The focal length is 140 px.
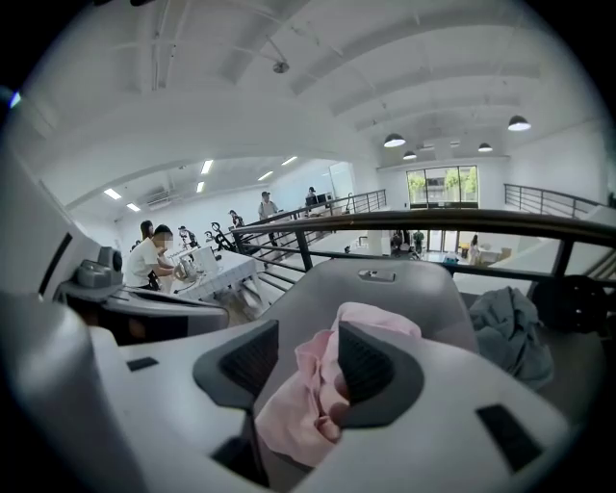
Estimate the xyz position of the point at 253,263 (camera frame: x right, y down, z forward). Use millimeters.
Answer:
(-519, 145, 1303)

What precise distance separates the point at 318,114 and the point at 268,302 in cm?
434.6

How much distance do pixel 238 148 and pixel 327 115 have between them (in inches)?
117.72

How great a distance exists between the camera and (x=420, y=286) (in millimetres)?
217

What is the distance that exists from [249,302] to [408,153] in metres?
6.833

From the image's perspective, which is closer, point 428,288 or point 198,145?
point 428,288

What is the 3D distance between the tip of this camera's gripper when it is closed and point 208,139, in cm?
256.5

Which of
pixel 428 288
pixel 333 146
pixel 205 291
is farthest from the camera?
pixel 333 146

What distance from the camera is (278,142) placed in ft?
7.763

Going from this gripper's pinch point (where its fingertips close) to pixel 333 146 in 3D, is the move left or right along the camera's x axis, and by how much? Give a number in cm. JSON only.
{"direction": "right", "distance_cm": 67.2}

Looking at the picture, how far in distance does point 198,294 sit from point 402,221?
1418 millimetres

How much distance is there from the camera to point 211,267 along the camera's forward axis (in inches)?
45.31

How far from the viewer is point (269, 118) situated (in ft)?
7.038

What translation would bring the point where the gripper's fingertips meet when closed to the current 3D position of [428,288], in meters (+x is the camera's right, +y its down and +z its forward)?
(0.214, 0.017, 0.099)

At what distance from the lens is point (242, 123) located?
1.819 m

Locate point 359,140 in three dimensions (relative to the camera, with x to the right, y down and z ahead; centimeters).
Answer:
(180.3, -386.6, 434.9)

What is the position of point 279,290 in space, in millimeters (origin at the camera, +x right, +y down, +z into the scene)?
(-382, 550, 1815)

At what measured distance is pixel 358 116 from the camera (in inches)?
131.00

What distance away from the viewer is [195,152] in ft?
4.748

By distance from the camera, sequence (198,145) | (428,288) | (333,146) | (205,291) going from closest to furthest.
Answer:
(428,288) → (205,291) → (198,145) → (333,146)

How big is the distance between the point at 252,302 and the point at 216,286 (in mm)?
983

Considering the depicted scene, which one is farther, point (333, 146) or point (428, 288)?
point (333, 146)

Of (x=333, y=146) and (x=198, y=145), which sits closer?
(x=198, y=145)

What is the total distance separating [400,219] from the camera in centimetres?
53.0

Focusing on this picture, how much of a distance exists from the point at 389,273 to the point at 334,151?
4232 millimetres

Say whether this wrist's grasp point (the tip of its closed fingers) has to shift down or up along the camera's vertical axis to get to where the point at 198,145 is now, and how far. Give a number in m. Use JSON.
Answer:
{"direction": "up", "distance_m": 1.451}

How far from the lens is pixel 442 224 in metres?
0.418
